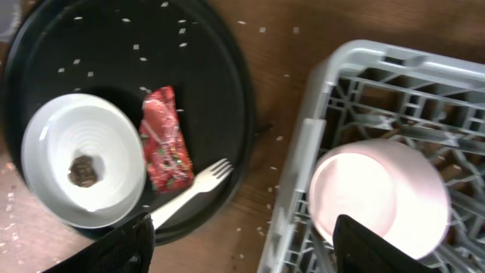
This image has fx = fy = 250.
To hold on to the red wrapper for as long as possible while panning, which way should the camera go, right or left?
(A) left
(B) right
(A) left
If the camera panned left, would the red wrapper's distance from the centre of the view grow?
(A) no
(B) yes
(A) no
